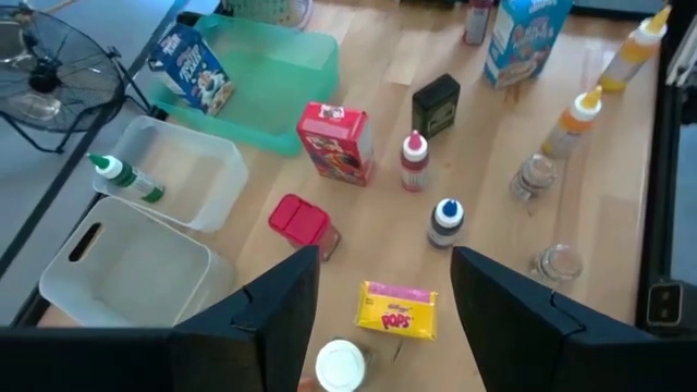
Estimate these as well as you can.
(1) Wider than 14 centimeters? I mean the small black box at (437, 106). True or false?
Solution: False
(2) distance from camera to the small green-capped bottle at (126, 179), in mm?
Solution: 474
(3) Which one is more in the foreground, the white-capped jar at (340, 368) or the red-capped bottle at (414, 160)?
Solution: white-capped jar
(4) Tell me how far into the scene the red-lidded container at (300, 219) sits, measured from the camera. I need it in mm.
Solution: 401
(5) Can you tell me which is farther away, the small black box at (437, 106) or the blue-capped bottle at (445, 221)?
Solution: small black box
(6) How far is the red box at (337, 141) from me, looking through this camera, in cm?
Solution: 39.7
